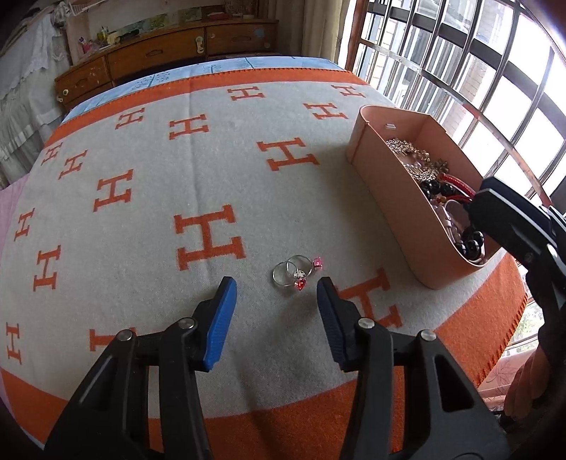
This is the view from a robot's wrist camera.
[request] From this vantage point, how far off is the pink tray at (385, 184)? Give it in m. Format: JSON
[reply] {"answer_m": 0.156}
[request] From this vantage point, how far off is the spot at (221, 313)? Give it in m. Format: JSON
[reply] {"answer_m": 0.089}
[request] From this vantage point, how far off is the blanket at (141, 219)? Give it in m. Format: JSON
[reply] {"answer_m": 0.148}
[request] From this vantage point, how far off is the spot at (177, 80)? Give it in m. Format: JSON
[reply] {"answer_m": 0.303}
[request] From this vantage point, how far off is the spot at (134, 198)? Give it in m. Format: JSON
[reply] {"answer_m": 0.158}
[request] From this vantage point, how far off is the spot at (235, 284)? Give it in m. Format: JSON
[reply] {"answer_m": 0.121}
